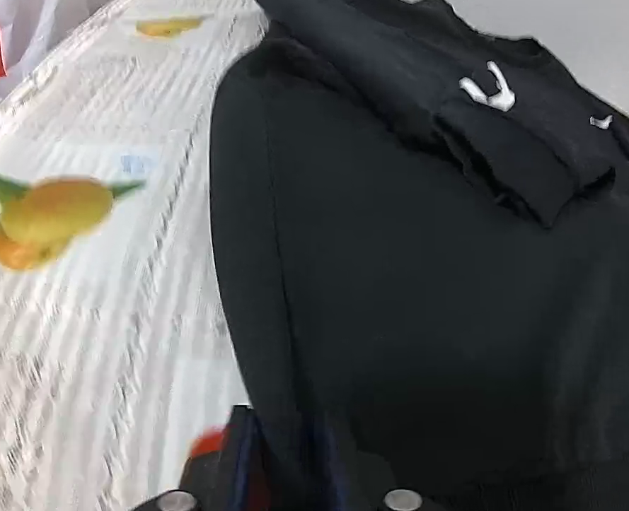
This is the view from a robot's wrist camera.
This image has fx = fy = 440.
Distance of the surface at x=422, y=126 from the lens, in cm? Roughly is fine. Somewhere near 24 cm.
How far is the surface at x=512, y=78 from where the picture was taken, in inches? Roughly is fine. I'd estimate 17 in.
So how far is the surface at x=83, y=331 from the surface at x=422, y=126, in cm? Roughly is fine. My estimate is 21 cm.
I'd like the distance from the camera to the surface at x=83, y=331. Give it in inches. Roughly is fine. About 5 in from the camera.
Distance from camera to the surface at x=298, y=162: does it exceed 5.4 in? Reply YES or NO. YES
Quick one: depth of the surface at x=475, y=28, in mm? That's 533 mm.
